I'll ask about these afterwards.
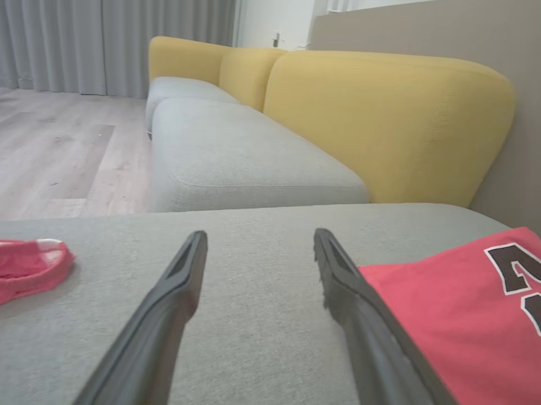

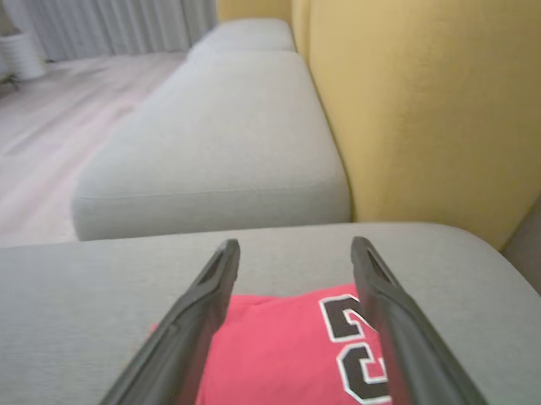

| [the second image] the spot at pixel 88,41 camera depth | 11 feet |
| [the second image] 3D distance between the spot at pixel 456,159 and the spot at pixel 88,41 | 14 feet |
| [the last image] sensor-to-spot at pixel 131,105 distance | 7 feet |
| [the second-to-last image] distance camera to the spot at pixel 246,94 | 6 feet |
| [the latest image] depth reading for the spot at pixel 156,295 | 1 foot |
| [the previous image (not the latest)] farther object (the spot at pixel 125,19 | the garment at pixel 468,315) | the spot at pixel 125,19 |
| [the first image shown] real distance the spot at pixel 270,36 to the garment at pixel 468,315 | 9 feet |
